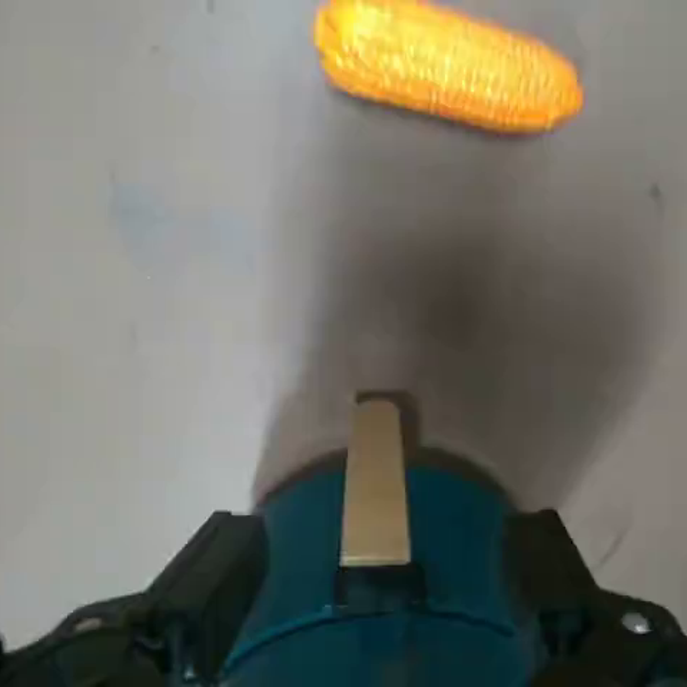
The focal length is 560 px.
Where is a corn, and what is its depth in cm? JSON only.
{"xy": [418, 56], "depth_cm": 24.7}
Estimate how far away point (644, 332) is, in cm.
37.6
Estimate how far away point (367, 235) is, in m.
0.33
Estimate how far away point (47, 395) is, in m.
0.37
